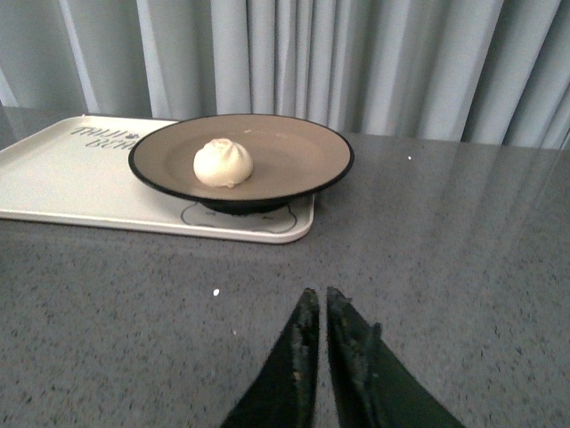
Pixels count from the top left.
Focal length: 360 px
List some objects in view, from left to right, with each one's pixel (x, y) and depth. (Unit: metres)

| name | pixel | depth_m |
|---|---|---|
| white tray | [73, 170] | 0.431 |
| brown plate | [293, 157] | 0.426 |

